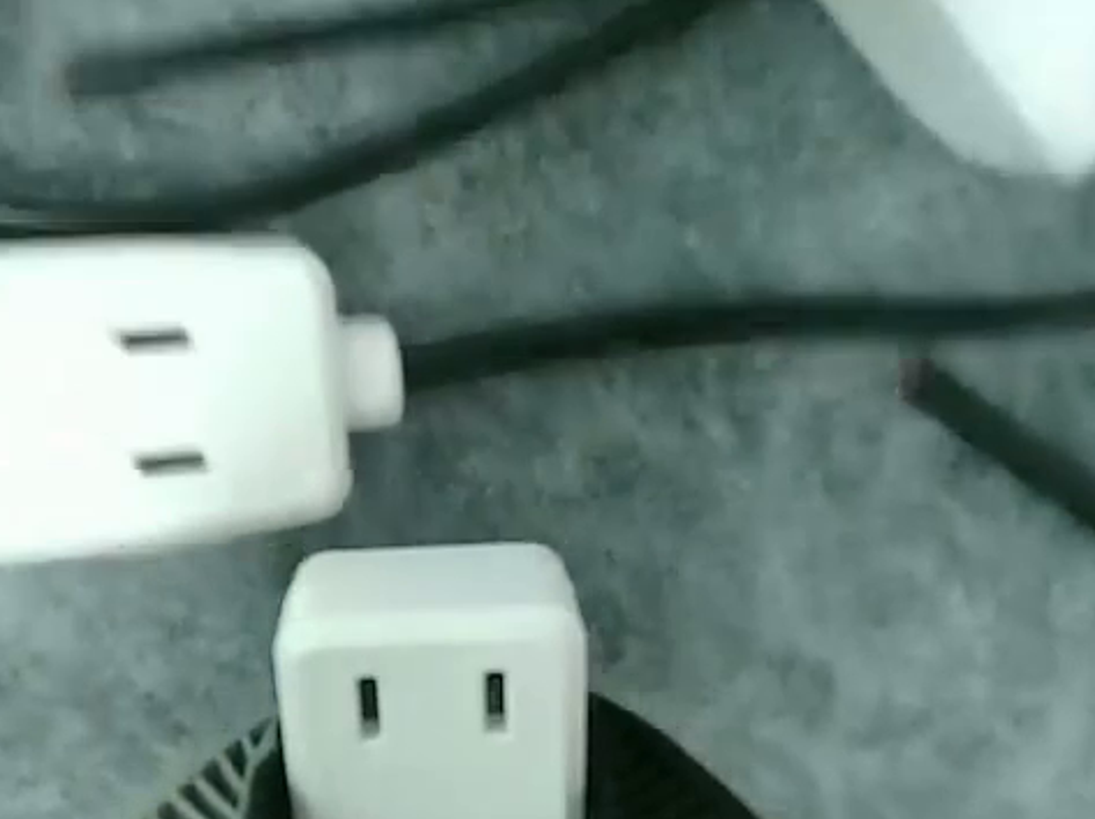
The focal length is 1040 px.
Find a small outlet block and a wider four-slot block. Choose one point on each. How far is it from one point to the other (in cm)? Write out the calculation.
Small outlet block: pixel (431, 785), depth ~ 10.5 cm
Wider four-slot block: pixel (70, 431), depth ~ 10.1 cm
Offset in the image plane ~ 4.9 cm
Depth offset = 10.5 - 10.1 = 0.4 cm
Distance = sqrt(offset in the image plane**2 + depth offset**2) = sqrt(4.9**2 + 0.4**2) = 4.9 cm
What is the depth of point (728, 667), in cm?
14.0
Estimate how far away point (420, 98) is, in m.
0.119
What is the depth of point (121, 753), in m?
0.131
